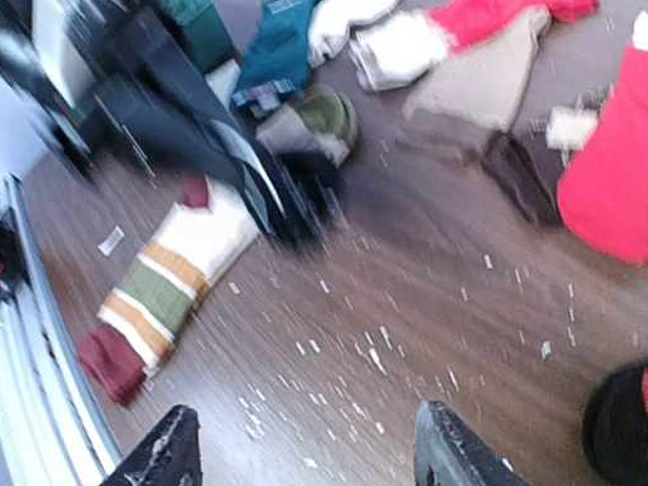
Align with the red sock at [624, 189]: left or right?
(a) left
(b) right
b

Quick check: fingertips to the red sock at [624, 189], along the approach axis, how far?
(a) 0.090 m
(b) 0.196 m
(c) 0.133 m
c

